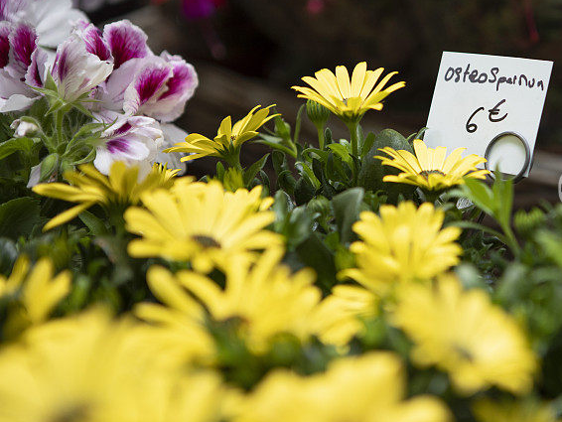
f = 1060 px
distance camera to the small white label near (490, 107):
513 mm
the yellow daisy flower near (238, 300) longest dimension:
61 mm
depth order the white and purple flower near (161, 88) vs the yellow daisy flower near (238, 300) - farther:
the white and purple flower
